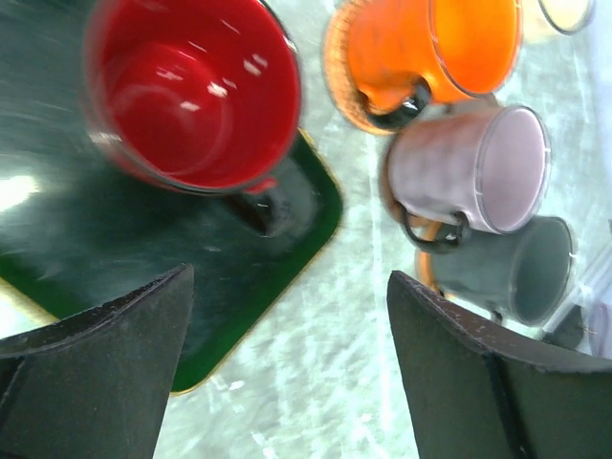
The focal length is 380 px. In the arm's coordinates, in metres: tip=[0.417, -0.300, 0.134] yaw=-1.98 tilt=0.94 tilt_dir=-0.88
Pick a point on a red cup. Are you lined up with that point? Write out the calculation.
Red cup: at (192, 80)
Where the gripper would land if it went straight down: (207, 246)
Offset right in the image: about -0.017 m
Offset up in the image: about 0.095 m
Image right, in the arm's axes = (cos(yaw), sin(yaw)) = (cos(-1.98), sin(-1.98)) = (-0.398, -0.917)
Image up, in the arm's axes = (-sin(yaw), cos(yaw)) = (0.917, -0.398)
Move = offset right * image right + offset up * image up = -0.017 * (-0.398, -0.917) + 0.095 * (0.917, -0.398) = (0.094, -0.022) m
New position = tip + move = (0.417, -0.300) + (0.094, -0.022) = (0.511, -0.322) m
Distance to move = sqrt(0.094^2 + (-0.022)^2) = 0.097 m
Lined up (within 0.02 m)? 0.097 >= 0.02, so no
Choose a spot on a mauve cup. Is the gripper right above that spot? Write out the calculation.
Mauve cup: at (470, 171)
Where the gripper would land if it went straight down: (207, 246)
Offset right in the image: about 0.145 m
Offset up in the image: about 0.051 m
Image right, in the arm's axes = (cos(yaw), sin(yaw)) = (cos(-1.98), sin(-1.98)) = (-0.398, -0.917)
Image up, in the arm's axes = (-sin(yaw), cos(yaw)) = (0.917, -0.398)
Move = offset right * image right + offset up * image up = 0.145 * (-0.398, -0.917) + 0.051 * (0.917, -0.398) = (-0.011, -0.153) m
New position = tip + move = (0.417, -0.300) + (-0.011, -0.153) = (0.406, -0.453) m
Distance to move = sqrt((-0.011)^2 + (-0.153)^2) = 0.153 m
Lined up (within 0.02 m)? 0.153 >= 0.02, so no
